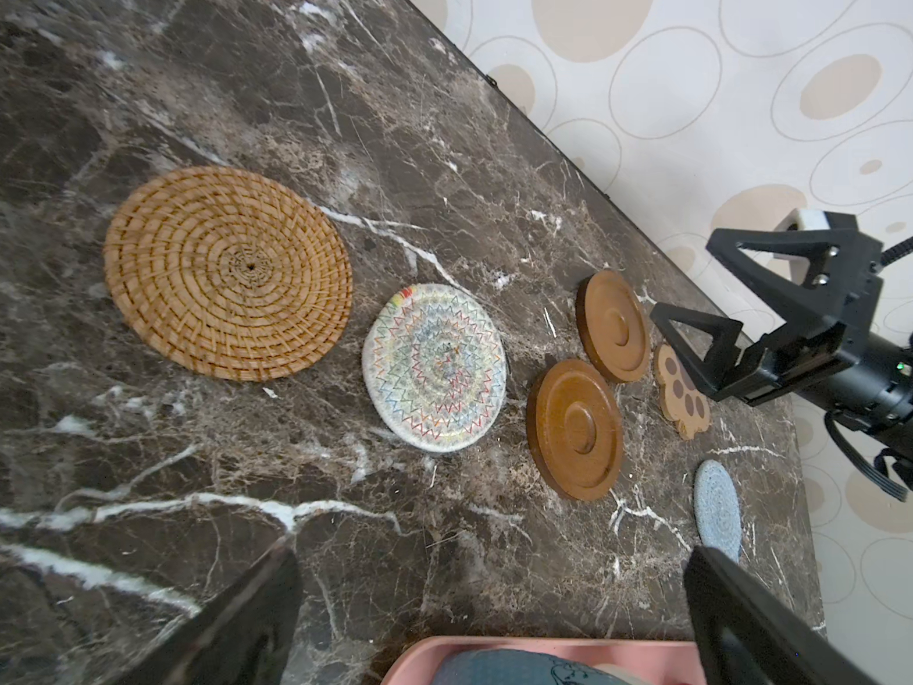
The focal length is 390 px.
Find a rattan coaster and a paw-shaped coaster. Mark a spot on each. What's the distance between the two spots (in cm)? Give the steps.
Rattan coaster: at (225, 258), depth ≈ 19.6 cm
Paw-shaped coaster: at (683, 401), depth ≈ 45.4 cm
Offset across the image ≈ 36.7 cm
Depth offset = 45.4 - 19.6 = 25.8 cm
Total distance = sqrt(offset across the image^2 + depth offset^2) = sqrt(36.7^2 + 25.8^2) = 44.9 cm
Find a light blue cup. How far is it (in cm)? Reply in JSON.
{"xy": [477, 673], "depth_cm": 19.0}
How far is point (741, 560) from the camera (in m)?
0.47
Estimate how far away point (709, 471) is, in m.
0.45
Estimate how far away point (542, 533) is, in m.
0.29
